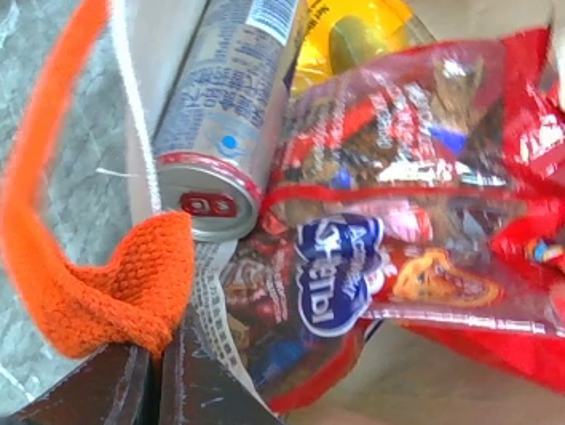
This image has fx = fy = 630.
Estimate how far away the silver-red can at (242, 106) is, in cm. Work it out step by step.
Physical size ≈ 4.8 cm
Endpoints: (174, 89), (280, 117)
Apparent size = √((280 − 174)² + (117 − 89)²) = 110 px
Distance from the camera = focal length × physical size / apparent size = 630 × 4.8 / 110 = 27.5 cm
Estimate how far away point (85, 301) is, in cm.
11.2
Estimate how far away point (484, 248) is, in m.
0.241
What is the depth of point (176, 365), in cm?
10.2
